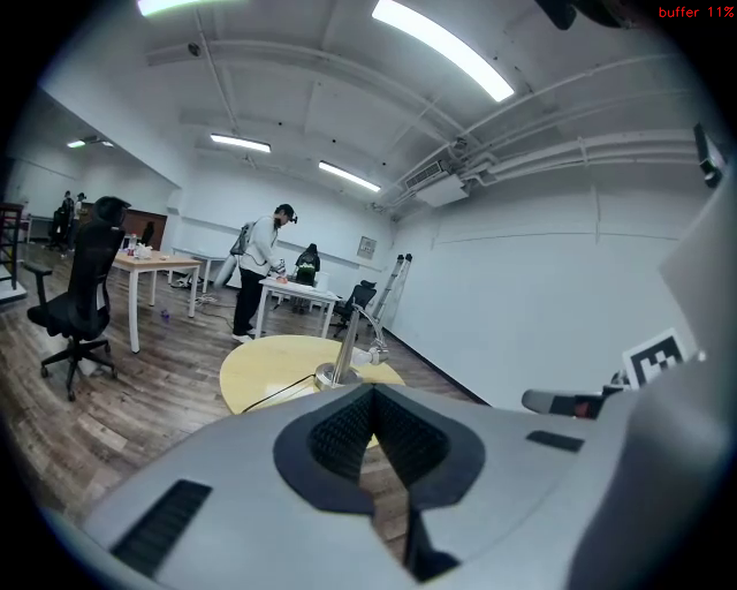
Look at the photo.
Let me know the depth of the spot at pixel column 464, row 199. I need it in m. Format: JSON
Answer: {"result_m": 2.67}
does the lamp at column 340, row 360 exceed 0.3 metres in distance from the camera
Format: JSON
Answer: {"result": true}
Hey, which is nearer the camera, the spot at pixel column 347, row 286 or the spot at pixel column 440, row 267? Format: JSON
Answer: {"result": "spot at pixel column 440, row 267"}
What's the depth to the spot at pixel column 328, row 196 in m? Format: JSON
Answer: {"result_m": 4.10}
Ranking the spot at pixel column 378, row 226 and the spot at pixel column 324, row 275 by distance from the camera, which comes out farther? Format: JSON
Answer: {"result": "spot at pixel column 378, row 226"}
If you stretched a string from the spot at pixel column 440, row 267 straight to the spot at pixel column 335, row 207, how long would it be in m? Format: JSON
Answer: {"result_m": 3.07}
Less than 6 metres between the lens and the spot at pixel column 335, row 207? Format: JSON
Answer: {"result": true}
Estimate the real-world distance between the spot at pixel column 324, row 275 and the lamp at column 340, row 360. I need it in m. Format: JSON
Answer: {"result_m": 1.78}
